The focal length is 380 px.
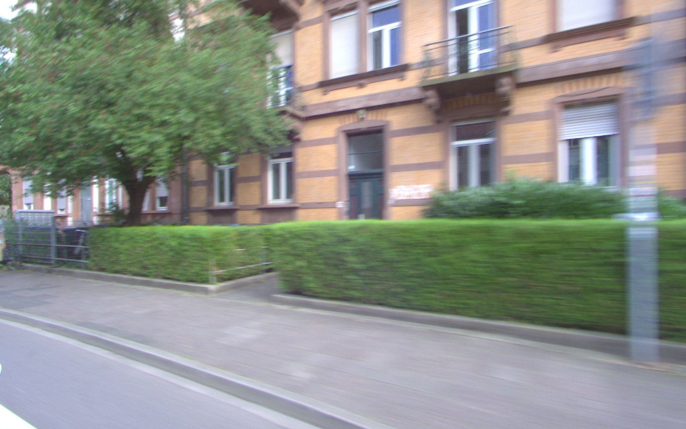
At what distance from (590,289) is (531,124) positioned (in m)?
6.39

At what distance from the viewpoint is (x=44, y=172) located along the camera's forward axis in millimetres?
7727

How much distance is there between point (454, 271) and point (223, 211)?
10.9 m

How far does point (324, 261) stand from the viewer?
18.5 ft

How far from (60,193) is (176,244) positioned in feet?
11.6

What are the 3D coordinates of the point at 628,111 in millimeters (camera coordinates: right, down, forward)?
(6261, -2165, 8447)

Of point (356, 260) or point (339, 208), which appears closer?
point (356, 260)

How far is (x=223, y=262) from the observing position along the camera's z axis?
7264 millimetres

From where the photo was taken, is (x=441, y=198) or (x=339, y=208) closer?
(x=441, y=198)

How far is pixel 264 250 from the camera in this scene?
845 cm

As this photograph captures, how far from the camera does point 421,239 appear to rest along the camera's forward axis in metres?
4.82

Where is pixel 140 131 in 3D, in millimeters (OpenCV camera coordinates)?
(-3933, -1544, 7283)

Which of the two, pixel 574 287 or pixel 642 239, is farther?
pixel 574 287

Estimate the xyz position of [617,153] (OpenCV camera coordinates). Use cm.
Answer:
(624, -134, 876)

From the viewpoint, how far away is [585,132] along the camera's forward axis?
897 centimetres

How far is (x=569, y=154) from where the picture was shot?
9381 millimetres

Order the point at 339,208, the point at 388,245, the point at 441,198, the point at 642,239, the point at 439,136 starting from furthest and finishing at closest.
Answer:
the point at 339,208 > the point at 439,136 > the point at 441,198 > the point at 388,245 > the point at 642,239

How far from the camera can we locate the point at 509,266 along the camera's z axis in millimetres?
4341

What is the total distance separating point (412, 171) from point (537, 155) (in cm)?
310

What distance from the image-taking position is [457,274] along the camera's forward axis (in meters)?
4.62

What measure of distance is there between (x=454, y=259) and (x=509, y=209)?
149 inches

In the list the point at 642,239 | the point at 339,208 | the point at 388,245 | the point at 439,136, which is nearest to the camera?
the point at 642,239

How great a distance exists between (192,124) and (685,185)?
33.7ft
